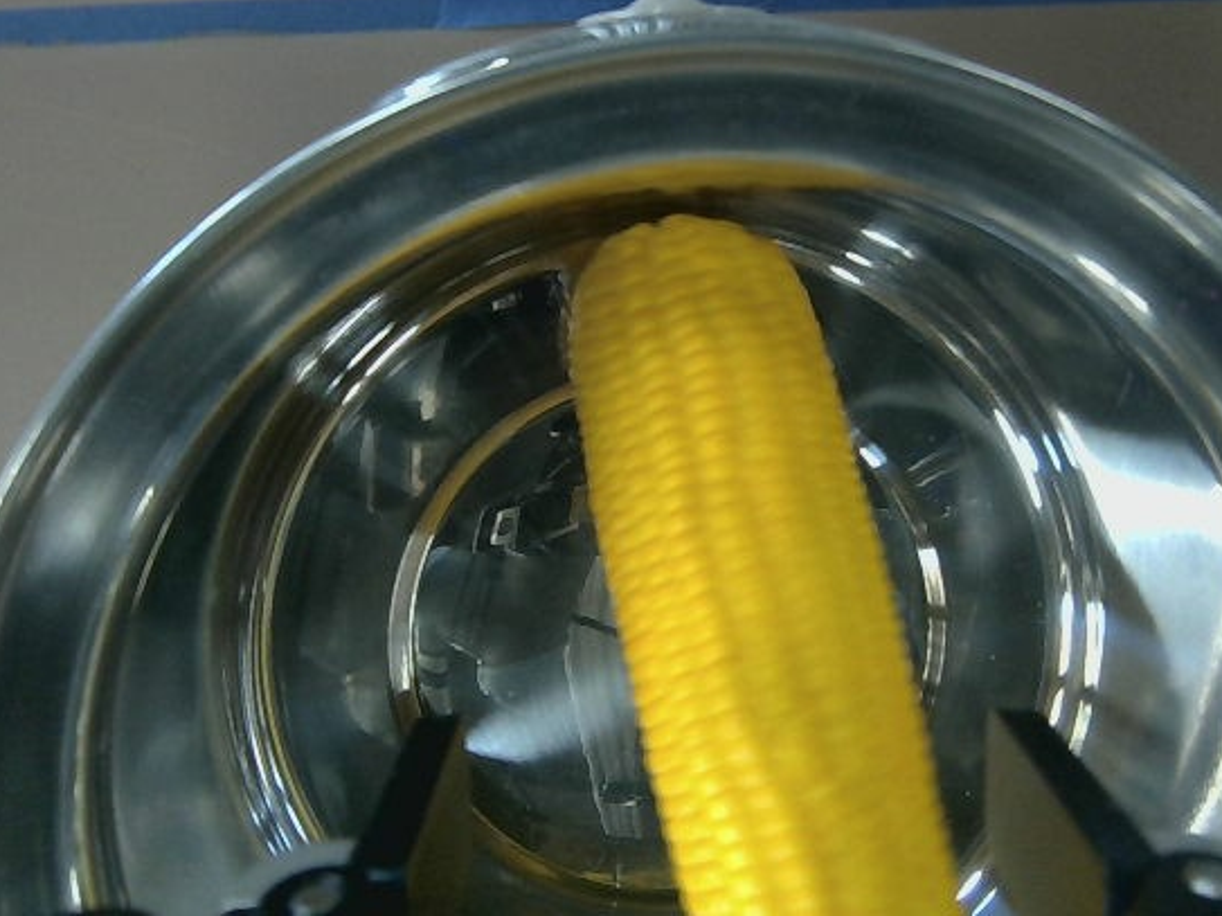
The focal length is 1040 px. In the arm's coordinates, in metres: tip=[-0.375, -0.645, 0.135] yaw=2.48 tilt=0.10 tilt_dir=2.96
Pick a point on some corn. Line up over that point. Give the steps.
Corn: pixel (782, 725)
Going straight down, the gripper lands at: (700, 701)
Gap right in the picture: about 0.014 m
Gap up in the picture: about -0.003 m
Picture right, in the arm's axes = (cos(yaw), sin(yaw)) = (cos(2.48), sin(2.48)) = (-0.789, 0.614)
Picture up, in the arm's axes = (-sin(yaw), cos(yaw)) = (-0.614, -0.789)
Move = gap right * picture right + gap up * picture up = 0.014 * (-0.789, 0.614) + (-0.003) * (-0.614, -0.789) = (-0.009, 0.011) m
Target = tip + move = (-0.375, -0.645) + (-0.009, 0.011) = (-0.384, -0.634) m
Distance to move = sqrt((-0.009)^2 + 0.011^2) = 0.014 m
Lined up already (within 0.02 m)? 0.014 < 0.02, so yes
